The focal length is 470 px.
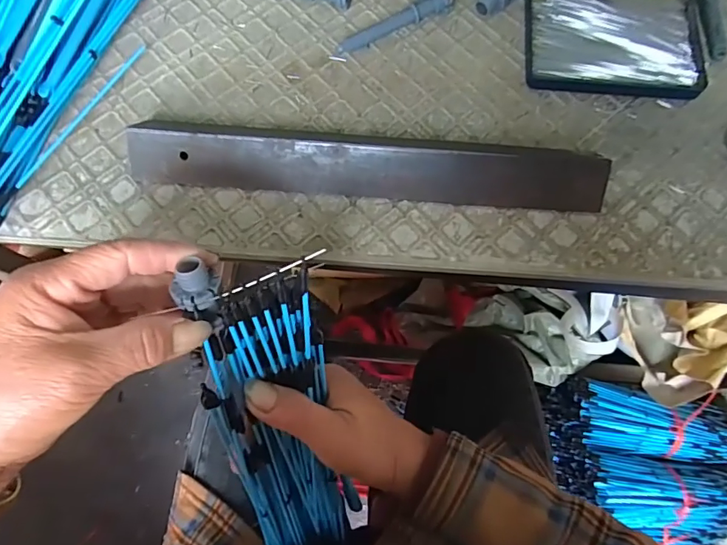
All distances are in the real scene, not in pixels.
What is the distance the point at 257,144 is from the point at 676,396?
0.804 m

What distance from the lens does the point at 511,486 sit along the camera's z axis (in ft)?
0.912

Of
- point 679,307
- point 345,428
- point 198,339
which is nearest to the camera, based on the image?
point 198,339

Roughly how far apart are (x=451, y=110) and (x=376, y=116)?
0.056 meters

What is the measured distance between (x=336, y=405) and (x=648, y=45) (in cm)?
35.2

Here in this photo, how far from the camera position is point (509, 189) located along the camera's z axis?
0.315 meters

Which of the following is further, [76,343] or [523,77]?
[523,77]

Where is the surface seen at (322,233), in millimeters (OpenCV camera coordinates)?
(-27, -26, 317)

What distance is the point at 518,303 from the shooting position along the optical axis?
92.5 centimetres

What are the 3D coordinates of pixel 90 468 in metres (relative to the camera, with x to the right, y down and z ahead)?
(-0.518, 0.371, 0.910)

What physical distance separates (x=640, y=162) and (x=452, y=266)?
157mm

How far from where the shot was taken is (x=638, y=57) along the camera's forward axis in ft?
1.164

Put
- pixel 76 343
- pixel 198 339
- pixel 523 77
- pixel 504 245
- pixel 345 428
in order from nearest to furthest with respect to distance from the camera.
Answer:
pixel 76 343 < pixel 198 339 < pixel 345 428 < pixel 504 245 < pixel 523 77

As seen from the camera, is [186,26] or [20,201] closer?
[20,201]

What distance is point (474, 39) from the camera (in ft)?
1.197

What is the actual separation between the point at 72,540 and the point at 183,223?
0.888m

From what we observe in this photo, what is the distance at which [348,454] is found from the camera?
10.59 inches

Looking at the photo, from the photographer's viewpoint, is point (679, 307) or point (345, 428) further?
point (679, 307)

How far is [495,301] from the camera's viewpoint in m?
0.949

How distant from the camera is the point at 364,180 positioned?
31.8cm

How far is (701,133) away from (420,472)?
1.016 ft

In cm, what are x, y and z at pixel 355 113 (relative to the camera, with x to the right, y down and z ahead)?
(-0.6, -11.6, 34.4)

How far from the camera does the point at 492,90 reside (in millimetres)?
351
